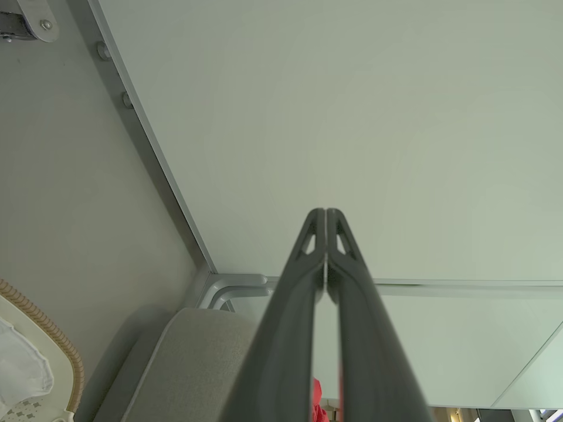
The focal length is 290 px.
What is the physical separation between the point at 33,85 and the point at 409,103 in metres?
0.642

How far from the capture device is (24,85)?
18.63 inches

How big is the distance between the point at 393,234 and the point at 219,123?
19.33 inches

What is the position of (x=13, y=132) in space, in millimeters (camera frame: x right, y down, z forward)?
(-411, -121, 462)

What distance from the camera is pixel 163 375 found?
1.961 ft

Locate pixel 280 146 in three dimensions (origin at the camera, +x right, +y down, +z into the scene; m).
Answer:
(-0.001, -0.140, 0.610)

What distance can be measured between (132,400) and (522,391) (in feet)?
4.628

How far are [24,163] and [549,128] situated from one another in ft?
2.958

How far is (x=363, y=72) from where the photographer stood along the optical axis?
482 millimetres

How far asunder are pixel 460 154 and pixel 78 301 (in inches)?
31.11

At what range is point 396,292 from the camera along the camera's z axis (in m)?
0.819

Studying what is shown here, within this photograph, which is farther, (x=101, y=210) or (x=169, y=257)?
(x=169, y=257)

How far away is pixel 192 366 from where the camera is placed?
0.603m

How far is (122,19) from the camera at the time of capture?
514mm

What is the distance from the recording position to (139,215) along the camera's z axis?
2.384 feet

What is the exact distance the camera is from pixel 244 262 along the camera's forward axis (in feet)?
2.876

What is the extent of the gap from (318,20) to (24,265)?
0.612 metres

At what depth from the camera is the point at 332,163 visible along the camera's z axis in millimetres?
610

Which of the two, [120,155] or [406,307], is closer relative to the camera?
[120,155]

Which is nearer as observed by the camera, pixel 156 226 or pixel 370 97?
pixel 370 97

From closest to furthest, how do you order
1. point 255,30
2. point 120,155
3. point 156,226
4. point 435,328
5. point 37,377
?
point 37,377 → point 255,30 → point 120,155 → point 156,226 → point 435,328

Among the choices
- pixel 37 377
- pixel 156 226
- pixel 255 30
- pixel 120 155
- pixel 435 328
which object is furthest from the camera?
pixel 435 328

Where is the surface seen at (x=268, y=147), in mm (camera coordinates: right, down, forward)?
(-25, -138, 620)
